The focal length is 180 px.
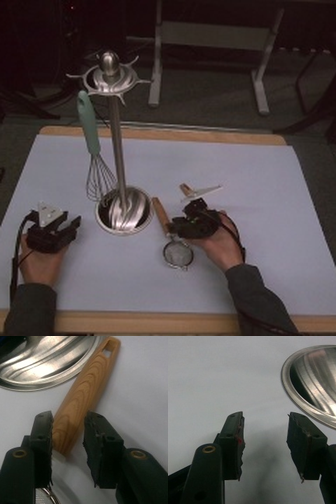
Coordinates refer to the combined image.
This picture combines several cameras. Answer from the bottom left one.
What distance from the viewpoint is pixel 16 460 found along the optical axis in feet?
0.21

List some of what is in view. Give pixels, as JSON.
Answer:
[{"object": "mesh", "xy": [45, 503]}]

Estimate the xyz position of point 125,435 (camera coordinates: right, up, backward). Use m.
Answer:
(0.031, -0.012, -0.142)

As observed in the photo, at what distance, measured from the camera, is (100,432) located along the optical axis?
83mm

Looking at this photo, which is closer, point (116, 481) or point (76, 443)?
point (116, 481)

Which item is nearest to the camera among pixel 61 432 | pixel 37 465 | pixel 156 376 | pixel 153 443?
pixel 37 465

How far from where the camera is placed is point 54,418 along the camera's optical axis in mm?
124

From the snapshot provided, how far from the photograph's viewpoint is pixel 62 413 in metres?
0.12

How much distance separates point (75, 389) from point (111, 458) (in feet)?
0.23

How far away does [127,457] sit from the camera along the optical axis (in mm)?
73

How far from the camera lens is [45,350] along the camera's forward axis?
176mm

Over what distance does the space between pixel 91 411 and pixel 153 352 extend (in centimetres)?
8.5

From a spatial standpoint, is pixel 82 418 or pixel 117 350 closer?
pixel 82 418

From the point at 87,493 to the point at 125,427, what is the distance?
0.189 feet

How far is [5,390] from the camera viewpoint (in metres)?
0.16

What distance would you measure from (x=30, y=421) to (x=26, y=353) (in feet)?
0.26

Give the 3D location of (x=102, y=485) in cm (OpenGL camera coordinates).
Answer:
(0.8, -3.0, -8.3)

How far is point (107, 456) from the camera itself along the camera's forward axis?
7.8cm
